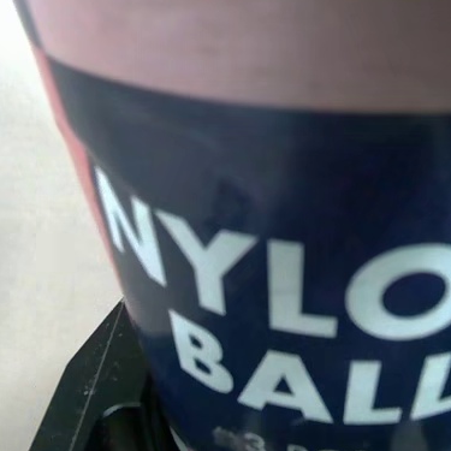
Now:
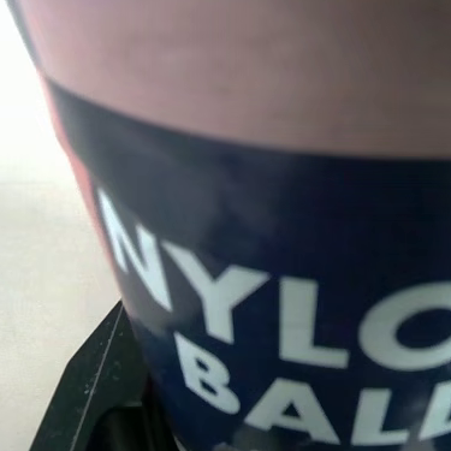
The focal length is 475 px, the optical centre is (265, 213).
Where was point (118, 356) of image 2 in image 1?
on the gripper
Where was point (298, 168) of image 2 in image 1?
moved
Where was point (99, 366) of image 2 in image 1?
on the gripper
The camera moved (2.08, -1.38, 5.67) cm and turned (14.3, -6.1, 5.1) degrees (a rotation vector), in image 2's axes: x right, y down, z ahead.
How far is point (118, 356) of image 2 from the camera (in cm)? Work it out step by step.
In image 1: it moves with the camera, so can't triangulate
Estimated depth ≈ 6.8 cm
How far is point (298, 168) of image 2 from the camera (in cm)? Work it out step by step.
In image 1: it moved, so can't triangulate
Estimated depth ≈ 4.2 cm
